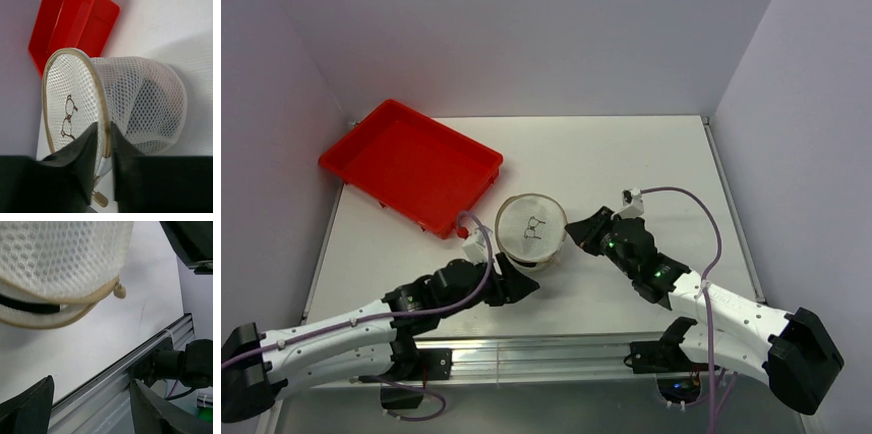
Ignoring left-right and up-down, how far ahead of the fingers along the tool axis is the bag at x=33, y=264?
0.024m

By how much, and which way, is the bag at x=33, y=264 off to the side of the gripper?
0.028m left

